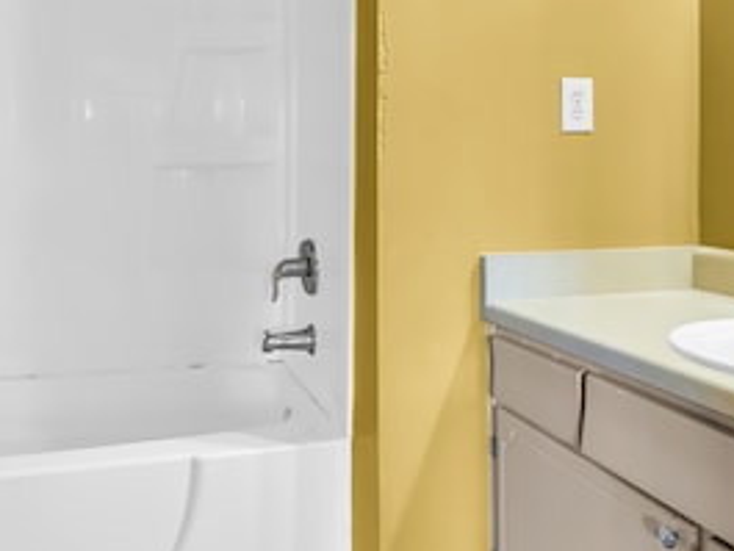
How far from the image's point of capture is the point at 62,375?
93.1 inches

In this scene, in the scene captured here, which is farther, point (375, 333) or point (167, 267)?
point (167, 267)

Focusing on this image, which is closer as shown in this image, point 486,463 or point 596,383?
point 596,383

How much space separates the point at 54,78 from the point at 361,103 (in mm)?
1210

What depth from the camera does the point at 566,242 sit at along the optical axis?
1.73 meters

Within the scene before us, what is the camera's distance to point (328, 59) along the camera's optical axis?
1922 millimetres

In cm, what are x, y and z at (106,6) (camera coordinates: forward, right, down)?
(226, -87, -90)

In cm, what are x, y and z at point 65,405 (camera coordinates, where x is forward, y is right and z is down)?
(234, -97, 40)

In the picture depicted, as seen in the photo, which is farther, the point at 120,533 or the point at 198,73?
the point at 198,73

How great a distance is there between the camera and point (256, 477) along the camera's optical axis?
1767mm

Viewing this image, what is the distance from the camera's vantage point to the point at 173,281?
246cm

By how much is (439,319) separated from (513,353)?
0.58 feet

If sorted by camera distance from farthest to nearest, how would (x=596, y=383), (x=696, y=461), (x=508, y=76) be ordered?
1. (x=508, y=76)
2. (x=596, y=383)
3. (x=696, y=461)

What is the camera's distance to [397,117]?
156 cm

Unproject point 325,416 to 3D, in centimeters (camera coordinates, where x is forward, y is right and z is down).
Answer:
(194, -12, 35)

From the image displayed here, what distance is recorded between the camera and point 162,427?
243cm

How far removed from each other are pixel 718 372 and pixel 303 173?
4.73 ft

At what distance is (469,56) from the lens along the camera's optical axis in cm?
160

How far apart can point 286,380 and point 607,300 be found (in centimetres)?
103

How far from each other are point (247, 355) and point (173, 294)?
335mm

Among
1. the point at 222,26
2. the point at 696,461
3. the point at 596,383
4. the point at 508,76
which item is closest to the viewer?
the point at 696,461

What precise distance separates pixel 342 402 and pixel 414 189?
0.58 meters

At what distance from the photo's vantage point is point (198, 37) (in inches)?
93.1
